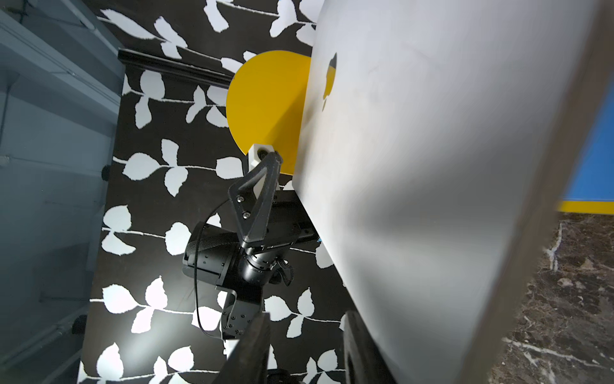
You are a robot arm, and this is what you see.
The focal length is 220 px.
At what distance from the camera does the spot at (367, 80) appear? -> about 9 centimeters
Estimate the distance from the camera to the spot at (138, 265). -> about 68 centimeters
How far into the scene is the spot at (295, 27), counting from the camera? -> about 46 centimeters
Estimate the camera's range to the spot at (364, 326). -> about 8 centimeters
Could you tell me how far apart the spot at (138, 265) and the spot at (364, 326) really are? -> about 82 centimeters
Okay, the spot at (406, 49) versus the spot at (367, 76): which one's closer to the camera? -> the spot at (406, 49)
What's the camera depth reading for the spot at (364, 72)? -> about 10 centimeters
